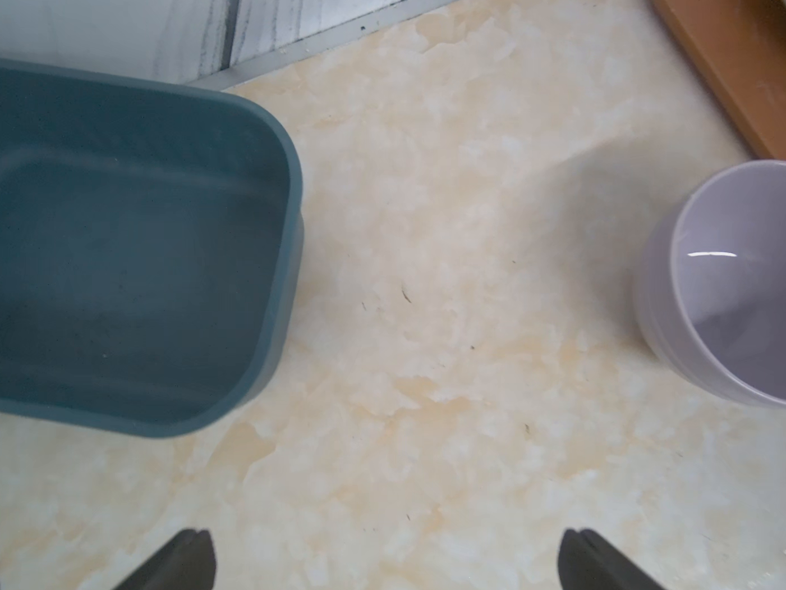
With depth held fixed, what translation aligns the gripper with the bowl located at (x=767, y=277), in cm?
21.7 centimeters right, 1.8 centimeters up
With depth held fixed, what translation aligns the gripper with the teal storage box located at (x=64, y=218), in cm?
20.7 centimeters left, 3.5 centimeters up
